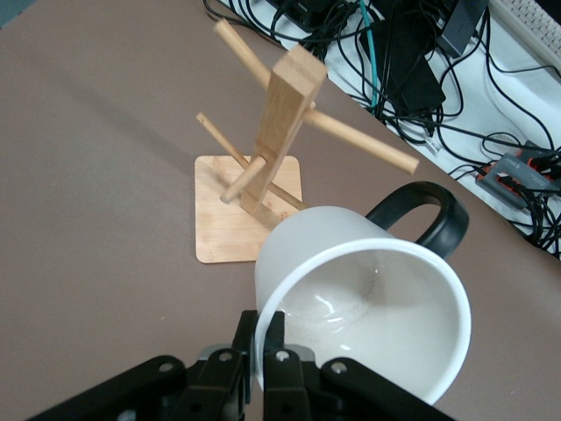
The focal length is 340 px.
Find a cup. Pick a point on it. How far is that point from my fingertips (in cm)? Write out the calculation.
Where the fingertips would meet: at (262, 342), depth ≈ 16.4 cm
Cup: at (366, 296), depth ≈ 22.4 cm
Forward = object depth - fingertip depth = 22.4 - 16.4 = 6.0 cm
Right of the fingertips ≈ 6.5 cm
Down from the fingertips ≈ -0.8 cm
Distance = sqrt(forward^2 + right^2 + down^2) = sqrt(6.0^2 + 6.5^2 + (-0.8)^2) = 8.9 cm
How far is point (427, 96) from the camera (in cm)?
59.4
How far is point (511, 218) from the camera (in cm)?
60.5
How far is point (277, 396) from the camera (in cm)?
9.0
